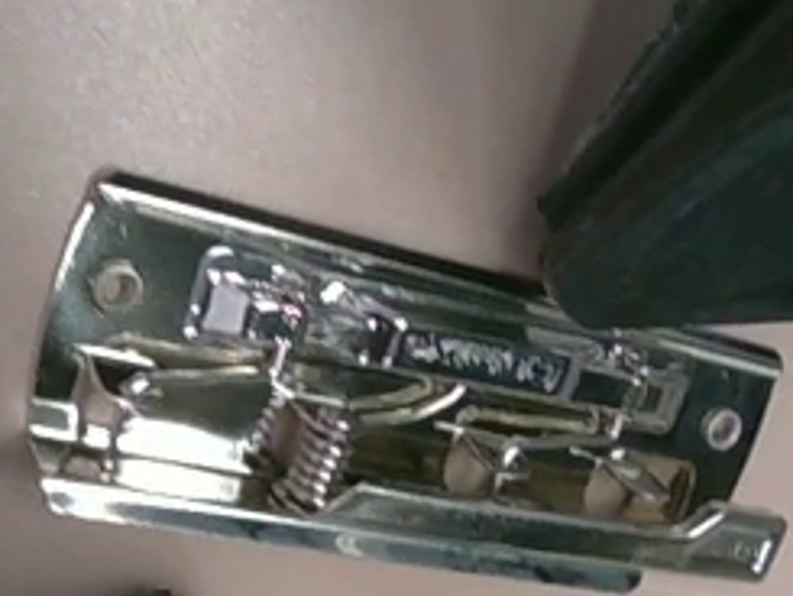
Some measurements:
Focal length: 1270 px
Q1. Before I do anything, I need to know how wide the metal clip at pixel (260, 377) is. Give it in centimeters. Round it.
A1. 4

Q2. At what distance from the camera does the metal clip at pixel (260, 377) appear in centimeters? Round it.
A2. 14

